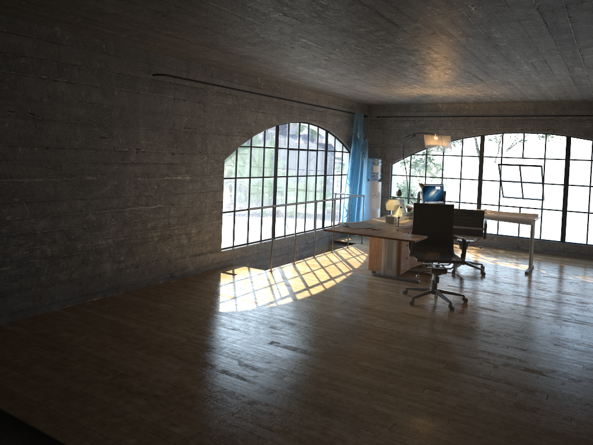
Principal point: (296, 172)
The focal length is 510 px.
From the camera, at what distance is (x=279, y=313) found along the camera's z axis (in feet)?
15.6

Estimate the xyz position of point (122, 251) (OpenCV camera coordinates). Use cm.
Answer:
(-178, 81, 522)

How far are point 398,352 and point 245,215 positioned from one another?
32.8m

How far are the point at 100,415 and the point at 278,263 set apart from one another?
194 inches

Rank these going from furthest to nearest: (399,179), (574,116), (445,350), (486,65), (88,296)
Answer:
(399,179) → (574,116) → (486,65) → (88,296) → (445,350)

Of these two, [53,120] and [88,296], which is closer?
[53,120]

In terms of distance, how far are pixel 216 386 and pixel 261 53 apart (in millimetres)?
3274

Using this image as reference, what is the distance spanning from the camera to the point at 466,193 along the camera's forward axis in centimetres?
2273

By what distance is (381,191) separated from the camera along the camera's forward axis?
32.9 ft

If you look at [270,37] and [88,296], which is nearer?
[270,37]

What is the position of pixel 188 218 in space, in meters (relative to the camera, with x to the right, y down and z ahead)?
(-1.27, 0.54, 6.01)

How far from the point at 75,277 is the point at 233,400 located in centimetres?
243

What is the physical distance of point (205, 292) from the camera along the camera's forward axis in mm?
5373

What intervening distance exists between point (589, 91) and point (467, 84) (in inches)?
68.7

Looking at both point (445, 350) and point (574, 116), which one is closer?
point (445, 350)

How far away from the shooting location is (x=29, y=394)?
120 inches

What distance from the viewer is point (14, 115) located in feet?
13.8

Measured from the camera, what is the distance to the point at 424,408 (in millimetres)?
3069

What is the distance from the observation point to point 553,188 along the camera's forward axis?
62.5ft

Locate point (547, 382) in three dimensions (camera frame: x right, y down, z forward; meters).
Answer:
(1.72, 1.43, 3.50)

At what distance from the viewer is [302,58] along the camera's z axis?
216 inches

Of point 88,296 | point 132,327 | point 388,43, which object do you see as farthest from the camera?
point 88,296

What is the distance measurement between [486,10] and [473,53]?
4.68ft
